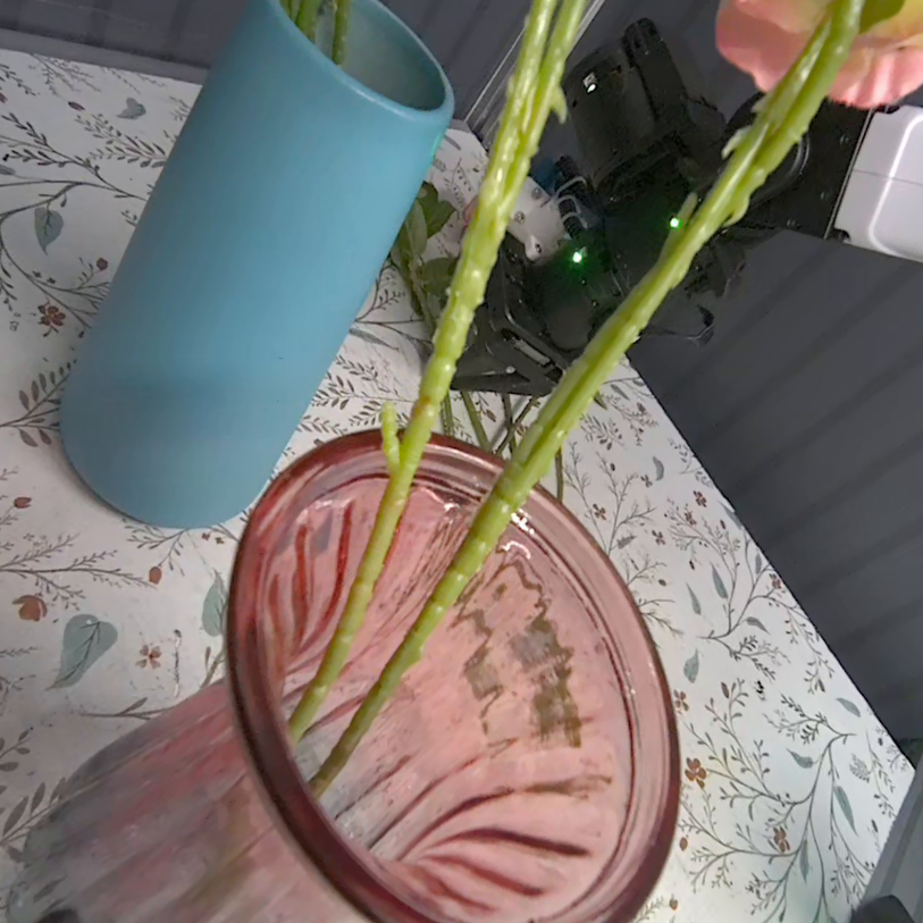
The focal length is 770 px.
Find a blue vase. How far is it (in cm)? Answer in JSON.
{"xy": [246, 243], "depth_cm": 25.8}
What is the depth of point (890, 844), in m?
0.577
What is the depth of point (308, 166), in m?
0.240
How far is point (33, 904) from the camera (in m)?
0.249
